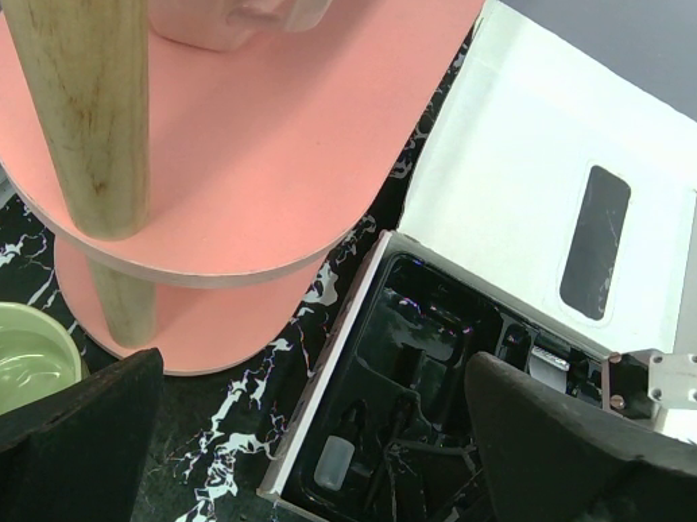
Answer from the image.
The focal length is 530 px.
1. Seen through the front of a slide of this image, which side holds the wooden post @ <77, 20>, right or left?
Left
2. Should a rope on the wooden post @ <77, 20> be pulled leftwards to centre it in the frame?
No
